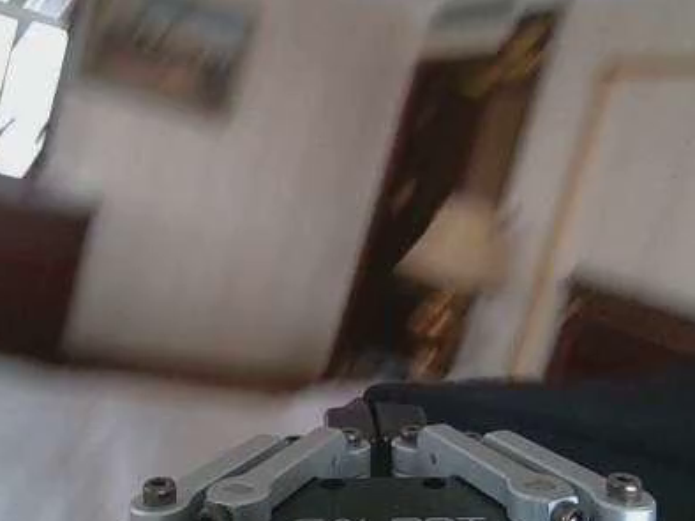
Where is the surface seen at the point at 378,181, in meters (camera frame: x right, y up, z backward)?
(0.180, 0.467, -4.104)

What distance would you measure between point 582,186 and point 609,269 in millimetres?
370

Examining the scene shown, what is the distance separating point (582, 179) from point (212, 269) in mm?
2019

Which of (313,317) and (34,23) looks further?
(313,317)

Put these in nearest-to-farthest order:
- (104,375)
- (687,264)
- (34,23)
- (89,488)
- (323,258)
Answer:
(89,488) → (687,264) → (34,23) → (104,375) → (323,258)

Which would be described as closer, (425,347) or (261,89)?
(425,347)

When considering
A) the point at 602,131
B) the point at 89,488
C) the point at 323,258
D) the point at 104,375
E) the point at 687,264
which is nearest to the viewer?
the point at 89,488

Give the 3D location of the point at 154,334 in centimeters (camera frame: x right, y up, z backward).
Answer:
(-104.4, -40.0, -373.5)

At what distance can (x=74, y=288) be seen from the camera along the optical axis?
3.069 metres

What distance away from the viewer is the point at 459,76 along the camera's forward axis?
358.3cm

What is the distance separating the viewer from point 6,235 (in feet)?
9.535

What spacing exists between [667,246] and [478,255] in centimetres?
74.1

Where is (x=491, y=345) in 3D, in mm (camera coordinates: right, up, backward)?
(603, -356, -2941)

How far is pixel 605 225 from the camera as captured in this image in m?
2.539

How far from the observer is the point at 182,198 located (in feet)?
11.974

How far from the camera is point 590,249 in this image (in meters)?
2.573

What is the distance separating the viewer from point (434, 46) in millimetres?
3839

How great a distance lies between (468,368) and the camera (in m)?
3.015

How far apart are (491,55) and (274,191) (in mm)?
1349

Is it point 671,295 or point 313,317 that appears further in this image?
point 313,317

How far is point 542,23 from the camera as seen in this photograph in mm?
3044

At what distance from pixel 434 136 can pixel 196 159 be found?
4.182ft

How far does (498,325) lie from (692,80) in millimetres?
1173
